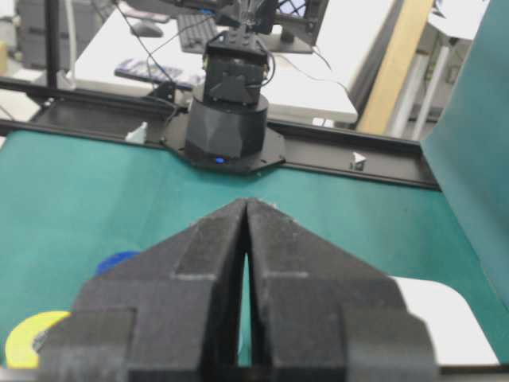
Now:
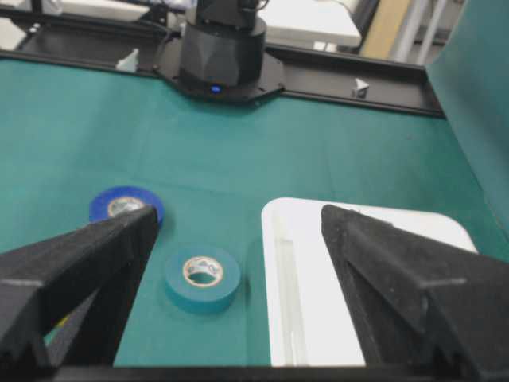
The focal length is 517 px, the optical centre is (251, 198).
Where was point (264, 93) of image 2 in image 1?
[266, 164]
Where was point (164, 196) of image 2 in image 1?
hidden
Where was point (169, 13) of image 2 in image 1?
[177, 90]
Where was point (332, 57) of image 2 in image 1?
[330, 132]
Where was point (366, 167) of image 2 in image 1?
[365, 236]
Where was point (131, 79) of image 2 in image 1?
[139, 150]
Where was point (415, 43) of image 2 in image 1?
[410, 120]
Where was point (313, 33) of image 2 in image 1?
[312, 110]
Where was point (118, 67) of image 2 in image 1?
[127, 139]
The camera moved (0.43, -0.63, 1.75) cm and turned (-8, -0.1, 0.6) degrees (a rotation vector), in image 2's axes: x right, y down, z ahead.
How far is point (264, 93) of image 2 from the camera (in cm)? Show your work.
Match in image 1: (266, 164)
Lens distortion: small
Without the rotation = (266, 164) rotated by (8, 0.1, -0.6) degrees = (266, 90)
Parallax in y = 90 - 93 = -3 px, too small to triangulate
Estimated depth ≈ 72.1 cm
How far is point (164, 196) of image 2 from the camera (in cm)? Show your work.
Match in image 1: hidden, so can't triangulate
Estimated depth ≈ 56.2 cm
